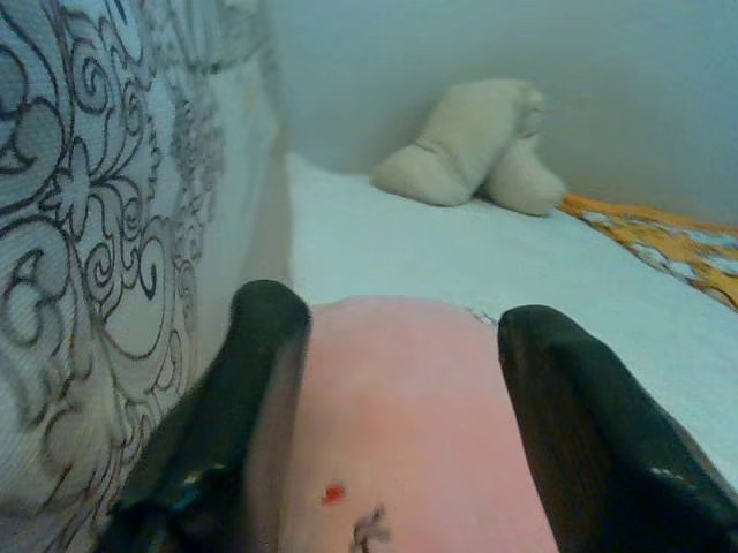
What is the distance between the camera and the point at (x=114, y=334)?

~5 inches

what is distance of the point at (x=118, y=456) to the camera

~5 inches

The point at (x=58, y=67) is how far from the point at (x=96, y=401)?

~3 inches

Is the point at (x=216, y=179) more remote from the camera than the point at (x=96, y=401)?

Yes

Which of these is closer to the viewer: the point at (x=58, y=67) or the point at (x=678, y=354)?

The point at (x=58, y=67)

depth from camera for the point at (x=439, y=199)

~42 inches

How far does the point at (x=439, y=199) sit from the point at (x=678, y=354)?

~22 inches

